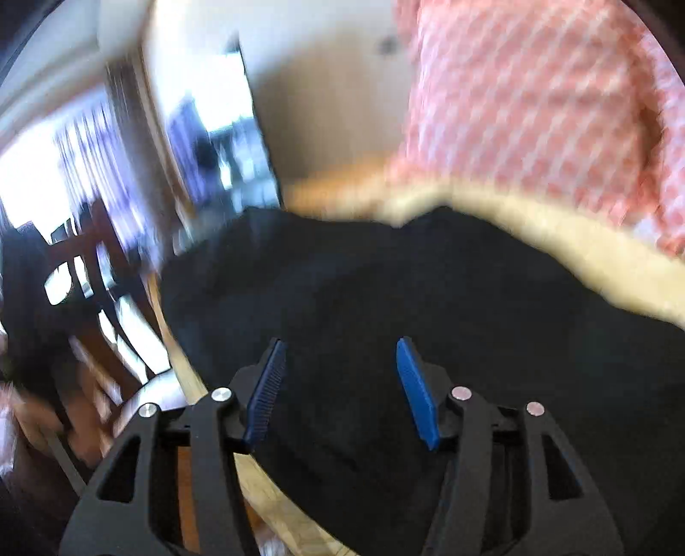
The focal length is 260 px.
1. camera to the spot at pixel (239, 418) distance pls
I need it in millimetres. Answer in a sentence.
Seen from the camera, the spot at pixel (239, 418) lies at a depth of 67 mm.
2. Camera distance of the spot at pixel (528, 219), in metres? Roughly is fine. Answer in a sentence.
Looking through the camera, the spot at pixel (528, 219) is about 0.25 m away.
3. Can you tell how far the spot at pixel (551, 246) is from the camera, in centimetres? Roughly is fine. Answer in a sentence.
From the lens, the spot at pixel (551, 246) is about 20 cm away.
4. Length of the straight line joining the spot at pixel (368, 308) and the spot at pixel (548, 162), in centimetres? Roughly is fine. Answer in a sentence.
The spot at pixel (368, 308) and the spot at pixel (548, 162) are 34 cm apart.
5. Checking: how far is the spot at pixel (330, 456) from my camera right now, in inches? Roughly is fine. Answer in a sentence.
The distance from the camera to the spot at pixel (330, 456) is 5 in.
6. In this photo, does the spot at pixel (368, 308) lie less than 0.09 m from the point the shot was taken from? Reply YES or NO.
NO
